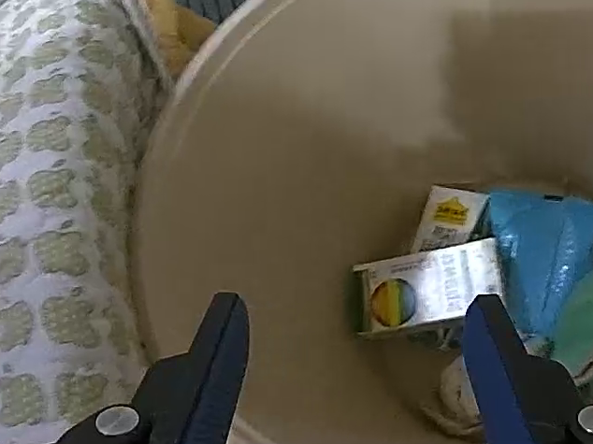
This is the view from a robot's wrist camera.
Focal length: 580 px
(1) Suppose I mirror this picture across its horizontal axis. Would the small carton @ (422, 292) then appear on the left or right?
Solution: Right.
(2) Would nudging the camera rightward bring the round cream trash bin @ (479, 47) closer to the middle of the view?
Solution: Yes.
